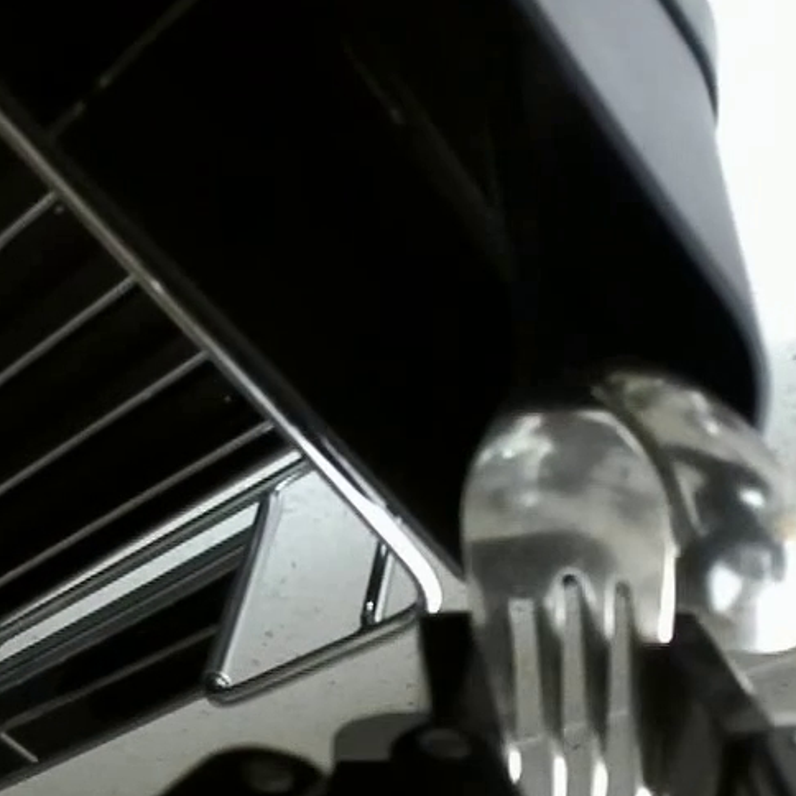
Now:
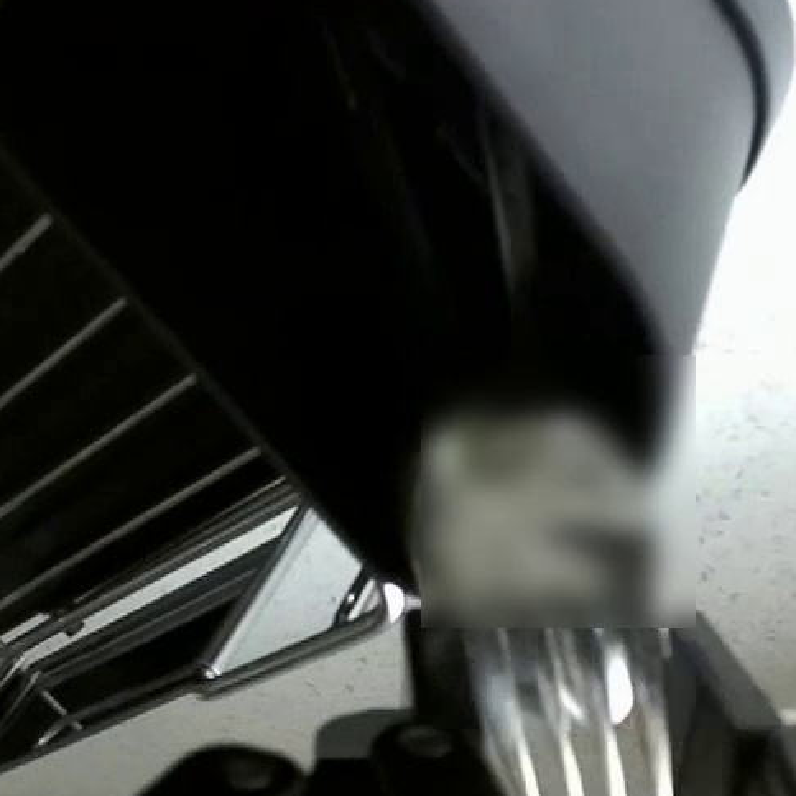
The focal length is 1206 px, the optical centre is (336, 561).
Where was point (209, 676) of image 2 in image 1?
[223, 685]
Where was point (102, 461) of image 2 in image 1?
[43, 476]
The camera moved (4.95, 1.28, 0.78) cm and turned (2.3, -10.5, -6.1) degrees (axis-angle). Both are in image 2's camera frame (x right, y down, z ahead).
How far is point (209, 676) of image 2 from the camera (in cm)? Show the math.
Match in image 1: (223, 685)
Lens distortion: small
With the camera's turn undone = (223, 685) rotated by (-2.3, 10.5, 6.1) degrees = (429, 733)
Parallax in x = 429 - 209 = 220 px
Pixels from centre = 429 - 336 = 93 px
Depth = (focal length * move right - pixels from centre * move ahead) / parallax = (1206 * 4.95 - 93 * 0.78) / 220 = (5969.7 - 72.54) / 220 = 5897.16 / 220 = 26.8 cm
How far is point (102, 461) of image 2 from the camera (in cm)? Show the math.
Match in image 1: (43, 476)
Lens distortion: small
With the camera's turn undone = (43, 476) rotated by (-2.3, 10.5, 6.1) degrees = (277, 508)
Parallax in x = 277 - 102 = 175 px
Pixels from centre = 277 - 336 = -59 px
Depth = (focal length * move right - pixels from centre * move ahead) / parallax = (1206 * 4.95 - (-59) * 0.78) / 175 = (5969.7 - (-46.02)) / 175 = 6015.72 / 175 = 34.4 cm
